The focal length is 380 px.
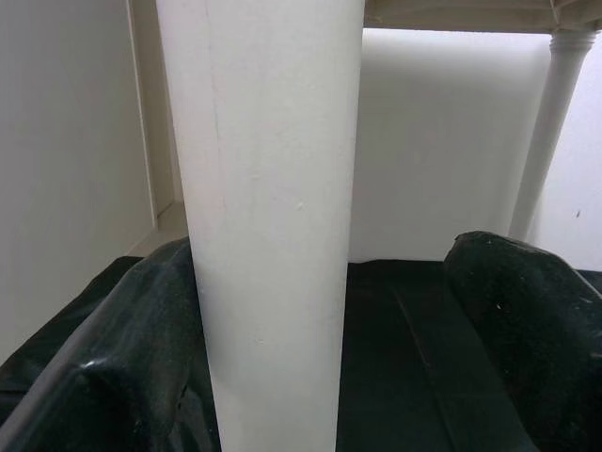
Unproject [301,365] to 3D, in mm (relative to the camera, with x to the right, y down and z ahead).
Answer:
(-1, 32, 88)

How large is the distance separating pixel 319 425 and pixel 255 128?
7.6cm

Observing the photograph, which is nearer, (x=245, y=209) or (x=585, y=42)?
(x=245, y=209)

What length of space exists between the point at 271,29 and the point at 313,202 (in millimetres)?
31

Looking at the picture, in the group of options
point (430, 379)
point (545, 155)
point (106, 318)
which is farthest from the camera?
point (545, 155)

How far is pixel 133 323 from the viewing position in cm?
6.1

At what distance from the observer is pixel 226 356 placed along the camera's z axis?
8.7 centimetres

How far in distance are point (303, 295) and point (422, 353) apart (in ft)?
1.259

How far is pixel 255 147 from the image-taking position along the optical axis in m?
0.067

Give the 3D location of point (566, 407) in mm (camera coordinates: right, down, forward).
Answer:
(41, 28, 59)

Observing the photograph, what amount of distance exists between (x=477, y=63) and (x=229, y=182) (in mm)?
564

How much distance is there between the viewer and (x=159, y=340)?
0.206 ft

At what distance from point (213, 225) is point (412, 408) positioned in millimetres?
345

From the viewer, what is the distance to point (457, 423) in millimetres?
336

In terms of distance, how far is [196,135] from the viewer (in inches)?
2.72

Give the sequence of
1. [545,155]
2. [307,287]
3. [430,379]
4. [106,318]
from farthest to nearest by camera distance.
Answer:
[545,155], [430,379], [307,287], [106,318]

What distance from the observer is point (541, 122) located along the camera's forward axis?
503mm

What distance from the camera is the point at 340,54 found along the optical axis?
67 mm

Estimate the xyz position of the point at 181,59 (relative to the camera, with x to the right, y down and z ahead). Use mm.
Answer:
(-21, -29, 66)

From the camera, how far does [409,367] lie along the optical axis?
0.399 meters

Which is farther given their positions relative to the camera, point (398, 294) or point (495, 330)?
point (398, 294)

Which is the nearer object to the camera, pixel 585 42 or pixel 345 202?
pixel 345 202
